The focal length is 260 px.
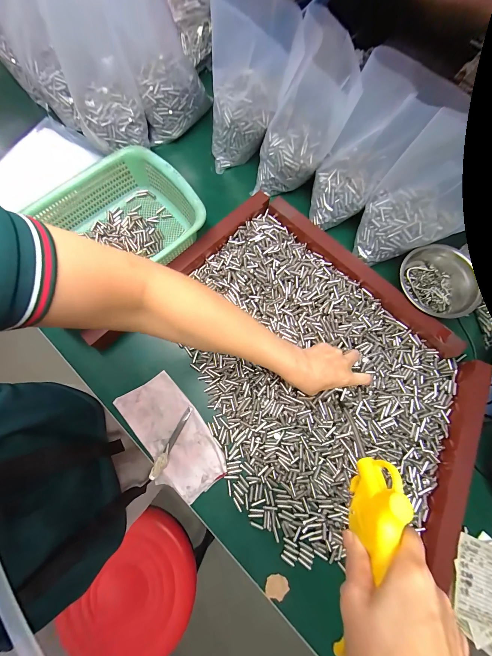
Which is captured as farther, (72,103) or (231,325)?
(72,103)

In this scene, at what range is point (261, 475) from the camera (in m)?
0.381

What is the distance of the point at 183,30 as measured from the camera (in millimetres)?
558

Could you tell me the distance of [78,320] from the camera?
198 millimetres

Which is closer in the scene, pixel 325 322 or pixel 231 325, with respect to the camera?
pixel 231 325

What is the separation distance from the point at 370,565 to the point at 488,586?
305 mm

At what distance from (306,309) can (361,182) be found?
0.779ft

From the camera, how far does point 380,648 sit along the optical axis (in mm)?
138

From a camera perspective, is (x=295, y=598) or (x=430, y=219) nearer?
(x=295, y=598)

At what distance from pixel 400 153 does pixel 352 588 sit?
1.530 feet

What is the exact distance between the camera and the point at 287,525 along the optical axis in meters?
0.369

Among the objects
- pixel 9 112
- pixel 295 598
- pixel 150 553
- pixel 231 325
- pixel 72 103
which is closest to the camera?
pixel 231 325

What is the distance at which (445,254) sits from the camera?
1.350 ft

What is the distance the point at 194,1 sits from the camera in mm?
564

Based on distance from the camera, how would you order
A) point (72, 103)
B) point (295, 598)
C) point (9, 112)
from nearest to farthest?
point (295, 598)
point (72, 103)
point (9, 112)

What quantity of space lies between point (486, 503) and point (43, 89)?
1.031 m

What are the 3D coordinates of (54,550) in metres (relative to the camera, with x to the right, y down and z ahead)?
(-0.229, 0.265, 0.310)

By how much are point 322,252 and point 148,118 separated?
43.3 centimetres

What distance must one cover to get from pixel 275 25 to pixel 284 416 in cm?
60.7

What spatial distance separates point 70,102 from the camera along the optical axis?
0.491m

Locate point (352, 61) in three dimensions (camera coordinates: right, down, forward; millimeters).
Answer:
(147, -367, 357)

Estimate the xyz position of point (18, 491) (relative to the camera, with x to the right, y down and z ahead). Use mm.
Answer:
(-245, 177, 280)

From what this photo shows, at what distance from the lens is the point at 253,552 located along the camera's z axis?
1.199ft
